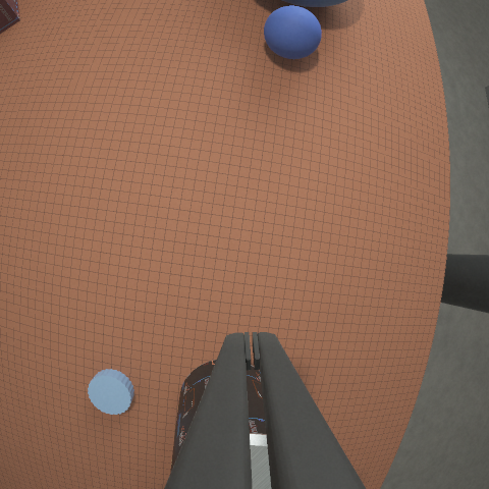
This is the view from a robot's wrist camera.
To line the gripper up with the point at 189,57, it needs to move 4.4 centimeters to the left.
Ignoring sideways offset, the cap is ahead of the fingertips along the gripper's pointing direction by 7.4 centimeters.
The gripper-frame move from the fingertips to the point at 39,212 is 16.7 centimeters to the left, 2.0 centimeters up and 12.5 centimeters forward.
Reaching the point at 139,156 means the fingers travel 8.0 centimeters to the left, 5.7 centimeters up and 14.7 centimeters forward.
From the end effector fingertips to the ball it is 22.1 centimeters.
